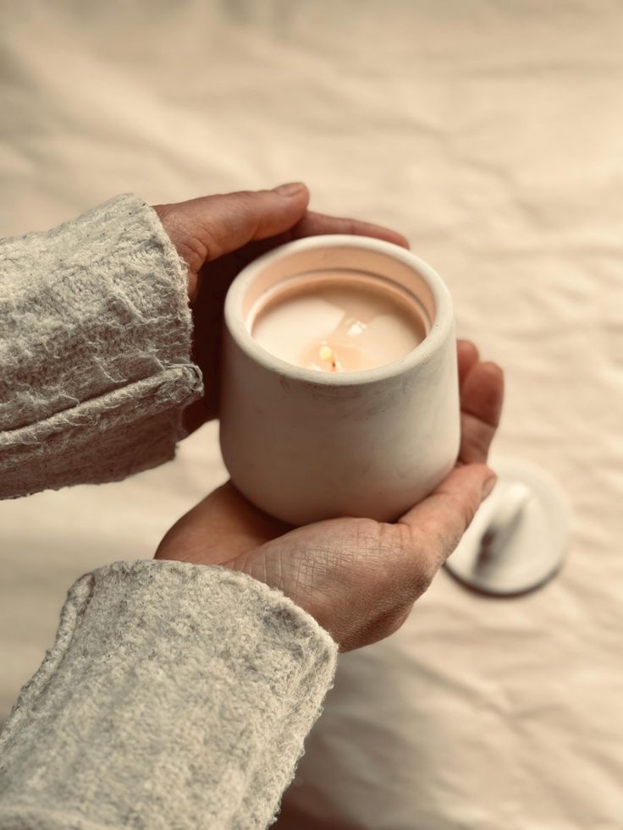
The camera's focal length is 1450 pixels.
1. Not the length, the width: how wide is the white ceramic candle jar?
a: 84 millimeters
b: 132 millimeters
a: 84 millimeters
